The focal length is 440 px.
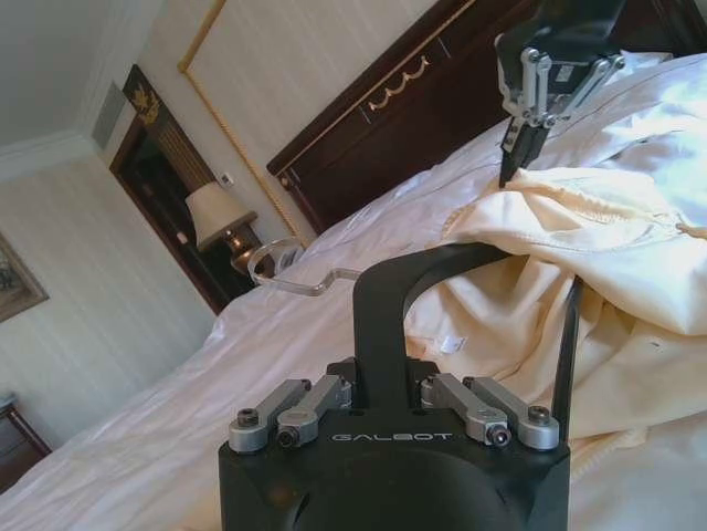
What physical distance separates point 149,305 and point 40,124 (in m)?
1.589

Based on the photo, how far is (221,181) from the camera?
2976mm

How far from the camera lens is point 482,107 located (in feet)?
5.742

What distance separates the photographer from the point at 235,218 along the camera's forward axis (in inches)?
105.08

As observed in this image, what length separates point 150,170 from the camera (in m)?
3.758

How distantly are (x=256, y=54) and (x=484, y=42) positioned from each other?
1235 mm

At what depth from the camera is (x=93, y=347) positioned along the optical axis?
3.246 metres

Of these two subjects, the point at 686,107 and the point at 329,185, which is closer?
the point at 686,107

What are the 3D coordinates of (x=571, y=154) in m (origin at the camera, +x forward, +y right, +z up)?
(0.691, 0.344, 0.185)

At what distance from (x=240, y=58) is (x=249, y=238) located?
1080 mm

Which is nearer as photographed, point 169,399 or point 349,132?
point 169,399

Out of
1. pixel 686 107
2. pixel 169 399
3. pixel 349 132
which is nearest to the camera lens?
pixel 686 107

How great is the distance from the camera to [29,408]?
2898 millimetres

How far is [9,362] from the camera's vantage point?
291.0 cm

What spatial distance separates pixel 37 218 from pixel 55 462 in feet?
9.127

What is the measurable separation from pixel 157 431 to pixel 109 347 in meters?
2.976

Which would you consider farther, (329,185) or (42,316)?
(42,316)

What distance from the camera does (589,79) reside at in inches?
11.66

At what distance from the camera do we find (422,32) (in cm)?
173.7

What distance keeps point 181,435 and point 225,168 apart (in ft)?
8.074

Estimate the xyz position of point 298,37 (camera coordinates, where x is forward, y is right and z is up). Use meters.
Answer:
(2.103, -0.277, 1.132)

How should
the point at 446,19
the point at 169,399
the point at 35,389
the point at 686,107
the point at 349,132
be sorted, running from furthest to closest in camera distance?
the point at 35,389 > the point at 349,132 > the point at 446,19 > the point at 169,399 > the point at 686,107

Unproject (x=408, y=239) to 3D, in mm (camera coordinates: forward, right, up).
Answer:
(918, 110, 65)
